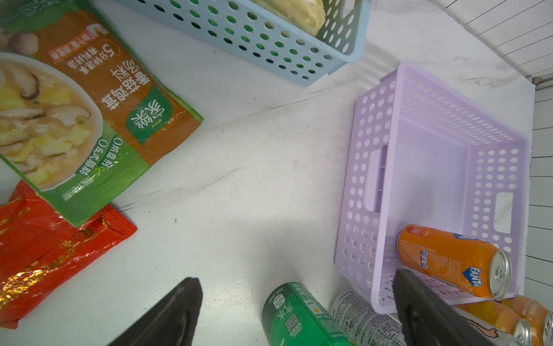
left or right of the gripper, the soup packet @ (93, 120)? That's left.
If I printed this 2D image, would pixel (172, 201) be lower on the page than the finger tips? No.
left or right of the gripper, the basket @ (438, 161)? That's right.
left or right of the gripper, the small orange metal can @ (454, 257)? That's right.
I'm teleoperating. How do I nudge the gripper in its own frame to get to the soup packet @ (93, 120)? You'd move 0.154m left, 0.054m up and 0.093m forward.
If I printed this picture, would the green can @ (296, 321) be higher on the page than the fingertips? No.
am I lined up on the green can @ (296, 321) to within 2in No.
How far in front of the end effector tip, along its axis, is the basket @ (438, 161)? The basket @ (438, 161): 0.273m.
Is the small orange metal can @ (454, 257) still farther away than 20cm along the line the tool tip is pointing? No.
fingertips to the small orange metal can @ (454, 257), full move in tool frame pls Go 0.203m right, 0.103m down and 0.105m forward.
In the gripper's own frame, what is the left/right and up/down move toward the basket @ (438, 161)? Move the gripper 0.286m right and 0.057m down.
